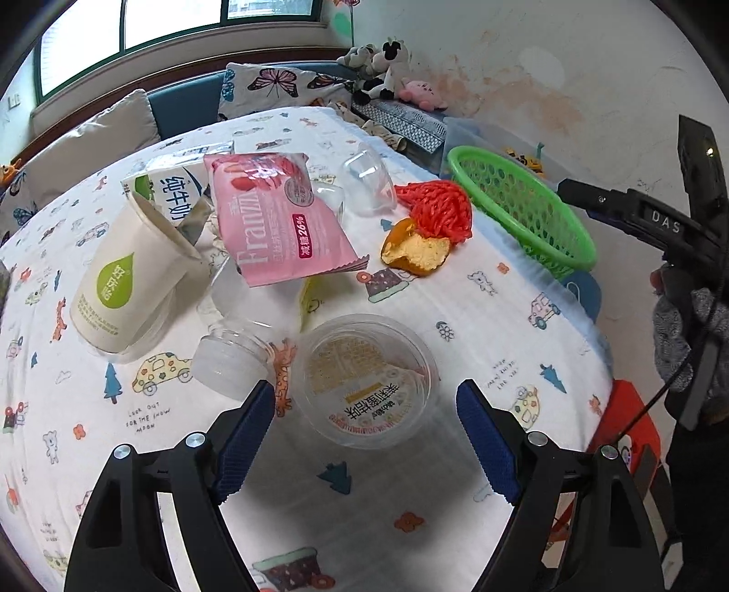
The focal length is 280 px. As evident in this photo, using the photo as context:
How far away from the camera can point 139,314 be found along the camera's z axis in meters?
0.121

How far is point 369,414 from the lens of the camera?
147mm

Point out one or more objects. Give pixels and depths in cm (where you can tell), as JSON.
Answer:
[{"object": "clear jar", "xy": [233, 351]}, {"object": "white paper cup", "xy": [130, 278], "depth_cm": 10.7}, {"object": "pink wrapper", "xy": [274, 219], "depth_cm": 11.9}, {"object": "red foam net", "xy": [440, 210]}, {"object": "orange peel", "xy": [417, 251], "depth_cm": 20.6}, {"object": "clear plastic dessert cup", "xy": [369, 380]}]

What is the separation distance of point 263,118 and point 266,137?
116mm

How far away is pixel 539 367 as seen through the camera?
181mm

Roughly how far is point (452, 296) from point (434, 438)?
0.108 meters

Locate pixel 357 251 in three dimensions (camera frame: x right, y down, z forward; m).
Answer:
(-0.004, -0.047, 0.221)

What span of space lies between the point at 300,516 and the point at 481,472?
0.341 feet

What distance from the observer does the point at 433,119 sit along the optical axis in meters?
0.884

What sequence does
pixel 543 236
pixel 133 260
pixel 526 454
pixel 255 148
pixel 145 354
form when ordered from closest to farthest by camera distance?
pixel 526 454
pixel 133 260
pixel 145 354
pixel 255 148
pixel 543 236

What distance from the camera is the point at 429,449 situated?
0.460 feet

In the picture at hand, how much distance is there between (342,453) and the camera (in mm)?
134

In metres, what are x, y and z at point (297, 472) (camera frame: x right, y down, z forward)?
(-0.034, 0.084, 0.125)

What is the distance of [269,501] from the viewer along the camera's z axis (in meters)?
0.113

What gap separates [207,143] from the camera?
33.2cm

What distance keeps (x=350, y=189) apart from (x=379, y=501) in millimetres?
274

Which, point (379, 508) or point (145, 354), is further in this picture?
point (145, 354)

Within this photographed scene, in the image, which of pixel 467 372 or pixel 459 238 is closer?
pixel 467 372
